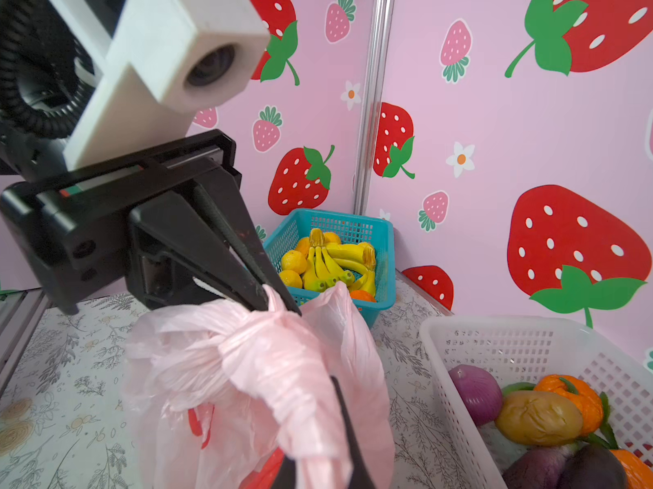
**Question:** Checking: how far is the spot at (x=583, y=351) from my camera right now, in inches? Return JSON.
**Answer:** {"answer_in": 15.8}

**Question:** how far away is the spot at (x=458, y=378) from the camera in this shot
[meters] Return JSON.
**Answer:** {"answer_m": 0.366}

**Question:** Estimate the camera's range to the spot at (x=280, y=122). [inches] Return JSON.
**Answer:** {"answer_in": 25.1}

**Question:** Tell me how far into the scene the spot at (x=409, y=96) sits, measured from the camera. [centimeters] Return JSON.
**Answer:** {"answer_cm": 63.1}

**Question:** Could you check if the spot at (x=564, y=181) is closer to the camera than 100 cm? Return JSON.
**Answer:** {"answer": true}

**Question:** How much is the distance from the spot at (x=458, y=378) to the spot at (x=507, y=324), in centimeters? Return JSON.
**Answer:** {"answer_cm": 11.4}

